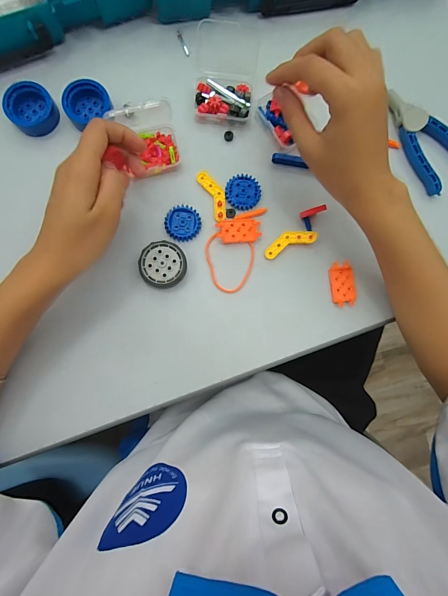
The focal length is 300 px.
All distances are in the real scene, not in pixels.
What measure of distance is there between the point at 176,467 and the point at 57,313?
0.624 feet

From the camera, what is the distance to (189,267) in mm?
331

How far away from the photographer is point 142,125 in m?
0.33

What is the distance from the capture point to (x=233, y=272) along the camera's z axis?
333 millimetres

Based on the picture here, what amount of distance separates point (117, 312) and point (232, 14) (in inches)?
14.58

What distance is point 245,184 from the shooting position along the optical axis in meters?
0.33

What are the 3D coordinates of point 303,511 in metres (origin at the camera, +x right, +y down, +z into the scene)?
(0.056, 0.152, 0.211)

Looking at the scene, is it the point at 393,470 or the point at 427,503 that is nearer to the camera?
the point at 427,503

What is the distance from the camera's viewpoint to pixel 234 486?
0.734 ft

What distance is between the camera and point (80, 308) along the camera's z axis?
314 millimetres

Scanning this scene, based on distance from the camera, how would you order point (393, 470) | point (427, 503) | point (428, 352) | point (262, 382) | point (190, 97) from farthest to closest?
point (262, 382) → point (190, 97) → point (428, 352) → point (393, 470) → point (427, 503)

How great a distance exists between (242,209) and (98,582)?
0.32 m

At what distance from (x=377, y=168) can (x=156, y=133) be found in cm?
22.7

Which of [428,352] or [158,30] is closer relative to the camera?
[428,352]

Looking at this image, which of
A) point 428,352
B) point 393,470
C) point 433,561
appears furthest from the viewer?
point 428,352

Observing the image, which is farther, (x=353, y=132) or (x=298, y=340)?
(x=298, y=340)

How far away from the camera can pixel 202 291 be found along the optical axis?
33.3 cm

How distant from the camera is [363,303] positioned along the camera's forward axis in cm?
33.7

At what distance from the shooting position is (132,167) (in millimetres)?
280

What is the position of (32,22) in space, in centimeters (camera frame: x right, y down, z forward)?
(-19.3, -27.8, 30.1)

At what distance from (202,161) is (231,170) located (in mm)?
35

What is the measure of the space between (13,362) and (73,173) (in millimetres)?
190

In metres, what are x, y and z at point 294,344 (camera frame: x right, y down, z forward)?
(0.081, 0.054, 0.341)
